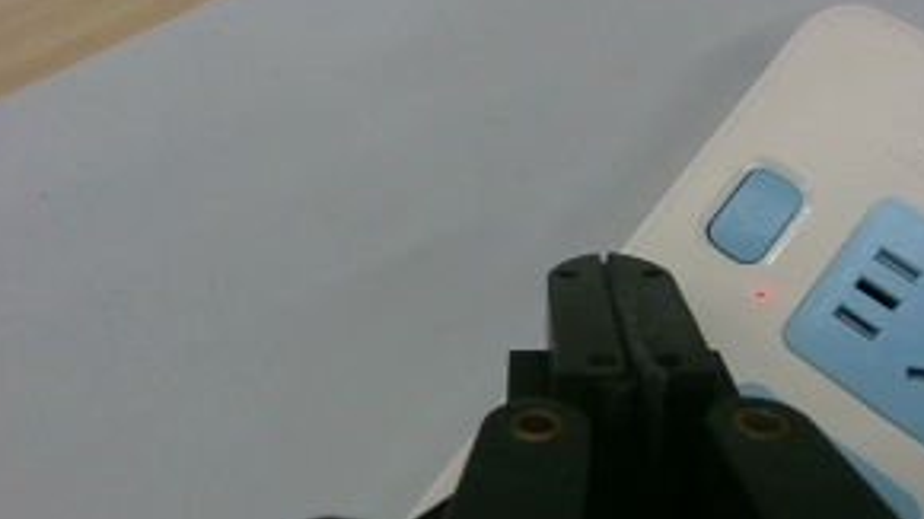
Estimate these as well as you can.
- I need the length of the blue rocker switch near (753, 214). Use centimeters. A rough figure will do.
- Around 2 centimeters long.
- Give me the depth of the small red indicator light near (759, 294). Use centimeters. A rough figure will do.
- Somewhere near 12 centimeters.
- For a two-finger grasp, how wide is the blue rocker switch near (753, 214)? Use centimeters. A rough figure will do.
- 1 centimeter or so.
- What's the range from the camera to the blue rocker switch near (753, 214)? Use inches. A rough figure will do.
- It's 5 inches away.
